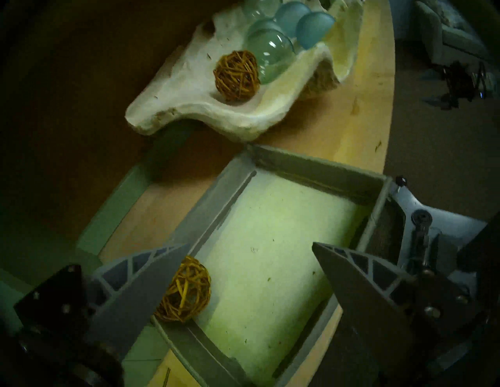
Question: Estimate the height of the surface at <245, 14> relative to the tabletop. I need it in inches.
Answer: About 7.0 in.

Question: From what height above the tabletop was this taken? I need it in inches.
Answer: About 9.1 in.

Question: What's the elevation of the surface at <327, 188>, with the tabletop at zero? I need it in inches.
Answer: About 0.0 in.

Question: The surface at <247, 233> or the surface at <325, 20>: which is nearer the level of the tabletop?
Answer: The surface at <247, 233>.

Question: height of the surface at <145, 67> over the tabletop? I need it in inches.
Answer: About 7.4 in.

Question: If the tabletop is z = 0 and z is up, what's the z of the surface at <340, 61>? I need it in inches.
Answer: About 3.3 in.

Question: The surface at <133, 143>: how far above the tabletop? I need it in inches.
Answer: About 3.4 in.

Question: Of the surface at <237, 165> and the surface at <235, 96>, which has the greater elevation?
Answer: The surface at <235, 96>.

